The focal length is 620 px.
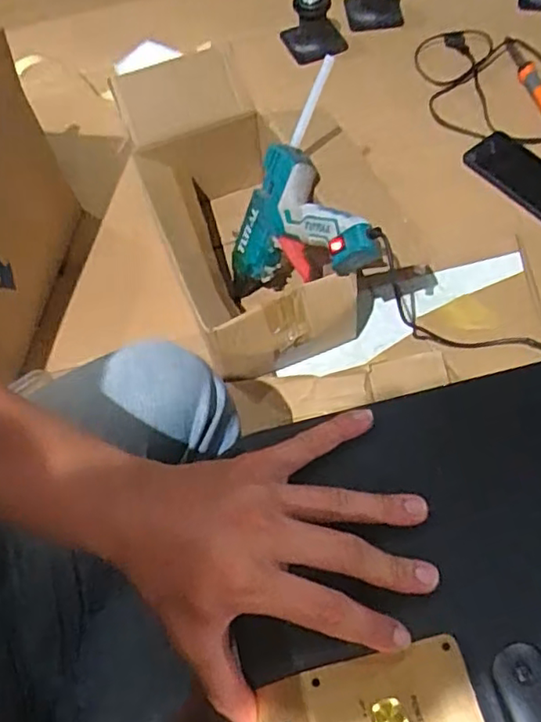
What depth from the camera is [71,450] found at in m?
0.338

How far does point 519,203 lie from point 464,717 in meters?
0.772

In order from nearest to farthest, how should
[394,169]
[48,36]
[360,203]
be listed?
1. [360,203]
2. [394,169]
3. [48,36]

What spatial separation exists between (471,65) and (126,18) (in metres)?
0.654

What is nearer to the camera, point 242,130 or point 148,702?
point 148,702

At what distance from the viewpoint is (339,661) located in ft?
1.008

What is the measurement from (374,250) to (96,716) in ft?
1.611

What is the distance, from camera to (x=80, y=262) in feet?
2.906

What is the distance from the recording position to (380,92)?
40.79 inches

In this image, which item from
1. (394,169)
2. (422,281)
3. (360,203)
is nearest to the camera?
(360,203)

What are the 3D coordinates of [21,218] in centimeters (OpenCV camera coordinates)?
(-29.0, -16.5, 74.8)

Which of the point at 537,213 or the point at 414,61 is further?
the point at 414,61

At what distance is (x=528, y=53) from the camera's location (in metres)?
1.012

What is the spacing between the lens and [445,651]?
30.5 centimetres

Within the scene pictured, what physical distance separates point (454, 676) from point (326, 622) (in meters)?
0.076

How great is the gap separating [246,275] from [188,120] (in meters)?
0.267

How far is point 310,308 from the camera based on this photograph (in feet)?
2.325

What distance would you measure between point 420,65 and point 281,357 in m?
0.619

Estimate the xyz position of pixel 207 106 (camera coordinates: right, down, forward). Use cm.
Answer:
(-8.5, -34.8, 88.1)

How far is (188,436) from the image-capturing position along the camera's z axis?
47.6cm

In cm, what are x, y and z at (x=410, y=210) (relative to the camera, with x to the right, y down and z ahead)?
(21.0, -22.5, 93.8)

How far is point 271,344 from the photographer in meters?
0.727
